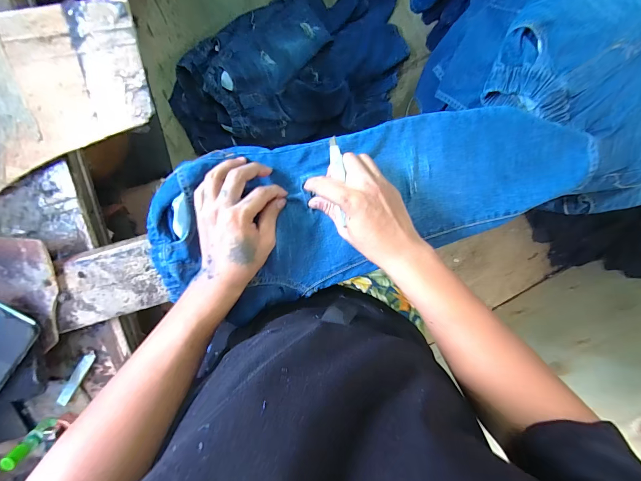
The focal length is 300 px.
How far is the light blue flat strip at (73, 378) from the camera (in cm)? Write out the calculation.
Edge pixels: (93, 350), (59, 405)
Actual size ≈ 9.5 cm
Size in the image = √((93 - 59)² + (405 - 350)²) = 65 px
Depth = focal length × actual size / size in the image = 300 × 9.5 / 65 = 43.8 cm
